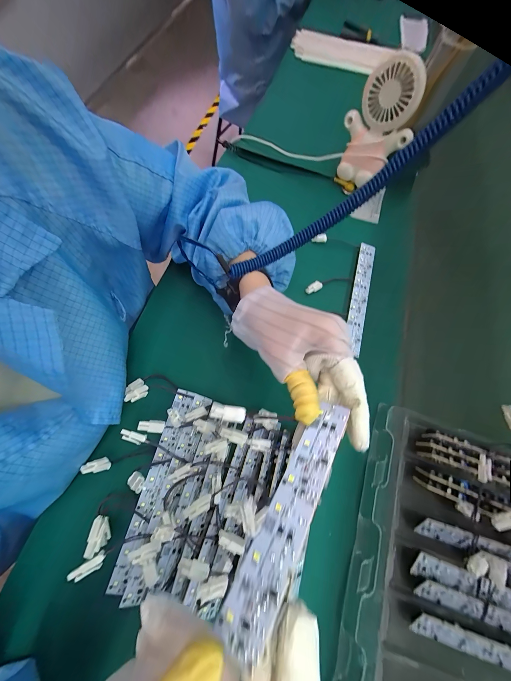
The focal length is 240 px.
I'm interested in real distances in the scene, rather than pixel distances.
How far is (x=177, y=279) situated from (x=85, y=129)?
0.579 ft

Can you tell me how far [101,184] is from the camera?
7.85 inches

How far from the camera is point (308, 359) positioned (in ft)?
0.60

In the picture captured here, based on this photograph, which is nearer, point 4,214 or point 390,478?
point 4,214

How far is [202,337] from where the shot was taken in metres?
0.35

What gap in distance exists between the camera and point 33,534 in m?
0.25

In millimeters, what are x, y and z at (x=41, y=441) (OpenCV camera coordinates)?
(-168, 79, 190)

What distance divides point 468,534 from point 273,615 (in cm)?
27.1

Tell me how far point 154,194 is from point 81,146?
0.08 metres

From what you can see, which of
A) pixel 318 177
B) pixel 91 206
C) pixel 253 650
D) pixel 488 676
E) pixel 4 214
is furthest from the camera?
pixel 318 177

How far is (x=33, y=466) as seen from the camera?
18.3 cm

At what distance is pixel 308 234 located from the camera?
16.2cm

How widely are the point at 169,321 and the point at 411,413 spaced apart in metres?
0.34

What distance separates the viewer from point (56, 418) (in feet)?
0.67

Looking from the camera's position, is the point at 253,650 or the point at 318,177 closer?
the point at 253,650

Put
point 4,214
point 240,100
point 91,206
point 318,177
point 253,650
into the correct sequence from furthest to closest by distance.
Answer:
point 240,100 → point 318,177 → point 91,206 → point 4,214 → point 253,650

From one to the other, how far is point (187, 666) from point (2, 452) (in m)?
0.17

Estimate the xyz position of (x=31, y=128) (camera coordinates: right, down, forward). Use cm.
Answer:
(-15.0, -14.2, 16.2)

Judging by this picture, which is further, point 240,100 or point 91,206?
point 240,100

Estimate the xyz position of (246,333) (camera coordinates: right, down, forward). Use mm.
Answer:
(-7, -6, 205)

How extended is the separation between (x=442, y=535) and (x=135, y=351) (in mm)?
421

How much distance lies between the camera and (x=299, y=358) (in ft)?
0.59

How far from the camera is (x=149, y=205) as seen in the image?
0.26 metres
